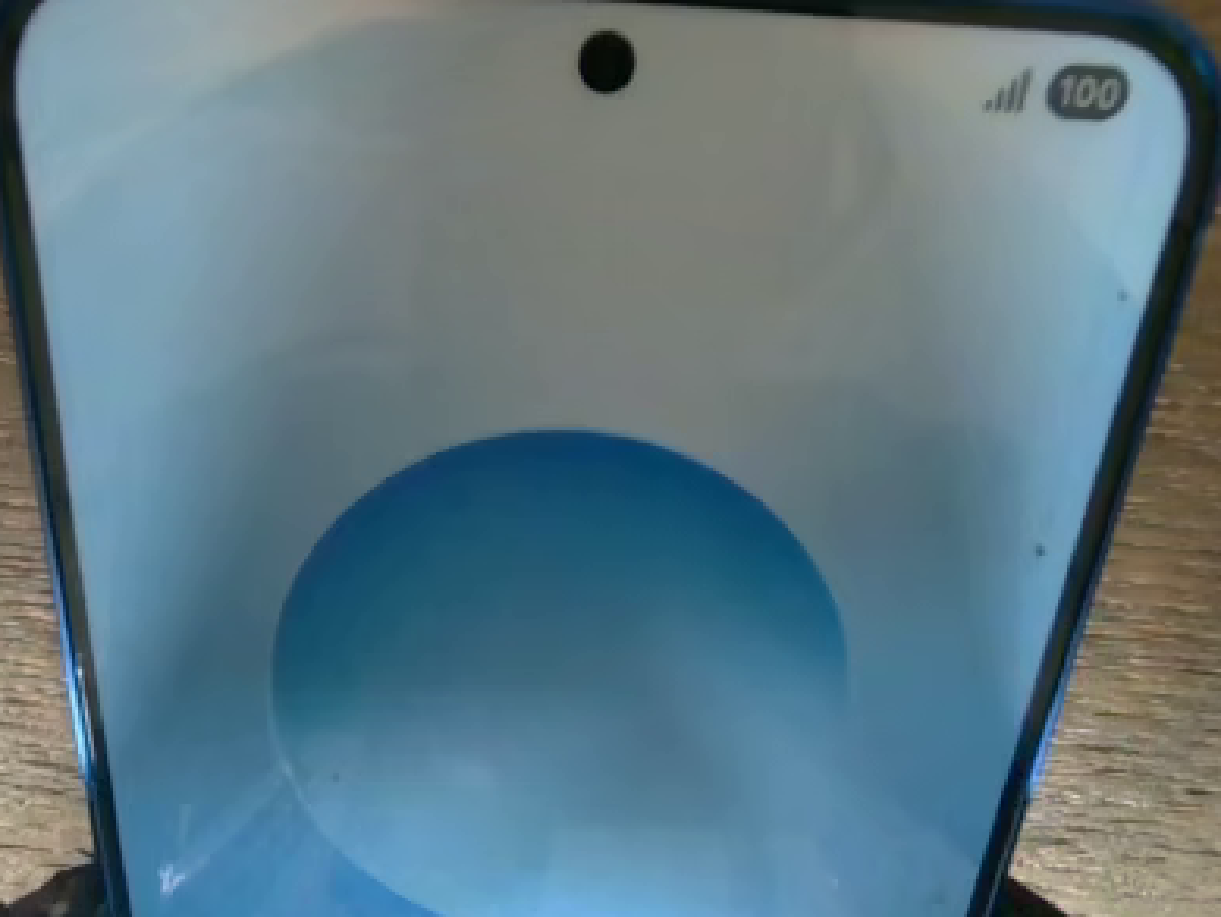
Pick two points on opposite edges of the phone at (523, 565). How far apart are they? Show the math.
Real span ≈ 7.4 cm
Opposite edges: (54, 565), (1097, 565)
Apparent span = 1097 − 54 = 1043 px
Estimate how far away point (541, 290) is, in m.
0.064
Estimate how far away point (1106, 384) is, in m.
0.065
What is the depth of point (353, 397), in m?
0.067
